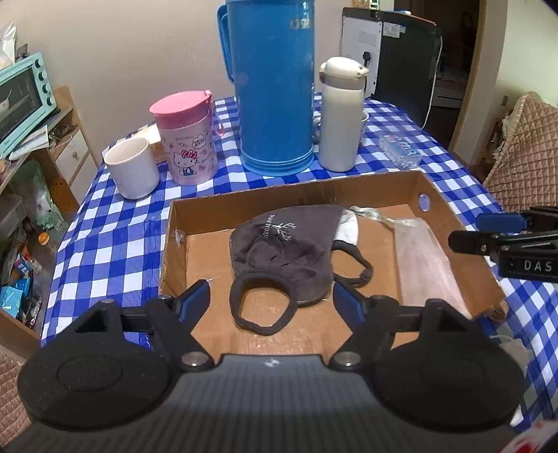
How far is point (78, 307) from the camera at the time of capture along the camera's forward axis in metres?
0.259

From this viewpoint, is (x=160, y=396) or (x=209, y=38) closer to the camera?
(x=160, y=396)

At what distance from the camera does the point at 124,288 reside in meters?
0.282

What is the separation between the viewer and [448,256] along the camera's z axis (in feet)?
0.900

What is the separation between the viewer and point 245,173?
1.417 feet

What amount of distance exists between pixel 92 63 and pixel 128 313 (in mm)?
1166

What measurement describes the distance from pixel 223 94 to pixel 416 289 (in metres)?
1.050

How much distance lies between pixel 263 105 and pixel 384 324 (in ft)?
1.115

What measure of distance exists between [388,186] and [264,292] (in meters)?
0.217

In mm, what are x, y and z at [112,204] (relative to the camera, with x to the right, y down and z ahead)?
(-281, -29, 397)

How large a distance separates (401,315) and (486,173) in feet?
7.475

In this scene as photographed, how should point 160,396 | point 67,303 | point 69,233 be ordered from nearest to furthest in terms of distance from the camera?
point 160,396
point 67,303
point 69,233

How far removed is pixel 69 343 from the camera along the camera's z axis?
0.172 feet

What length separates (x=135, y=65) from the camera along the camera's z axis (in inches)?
31.91

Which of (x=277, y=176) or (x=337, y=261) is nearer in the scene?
(x=337, y=261)

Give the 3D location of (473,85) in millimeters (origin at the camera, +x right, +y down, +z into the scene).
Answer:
(1522, -1021, 1314)

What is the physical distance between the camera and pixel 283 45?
0.280m

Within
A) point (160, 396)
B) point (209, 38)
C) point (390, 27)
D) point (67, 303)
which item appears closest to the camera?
point (160, 396)

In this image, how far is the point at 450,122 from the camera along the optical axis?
239.0cm

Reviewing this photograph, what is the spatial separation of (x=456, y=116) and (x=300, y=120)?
342.0 centimetres

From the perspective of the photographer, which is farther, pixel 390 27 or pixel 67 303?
pixel 390 27

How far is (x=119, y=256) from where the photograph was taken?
1.039 ft

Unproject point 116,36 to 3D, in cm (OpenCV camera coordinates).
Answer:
(-61.3, -72.9, 68.9)
